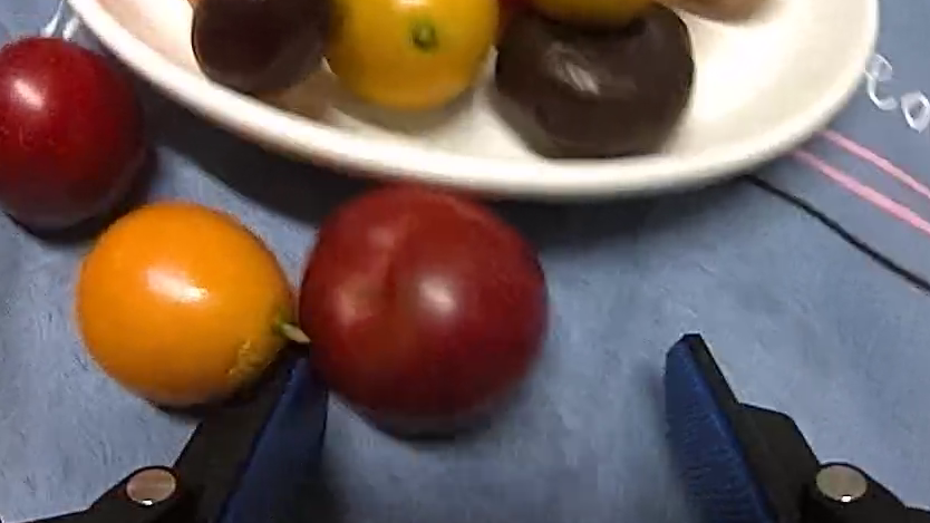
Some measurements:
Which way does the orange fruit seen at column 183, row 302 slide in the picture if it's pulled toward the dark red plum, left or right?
right
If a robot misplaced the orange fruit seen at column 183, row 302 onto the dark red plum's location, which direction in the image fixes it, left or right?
left
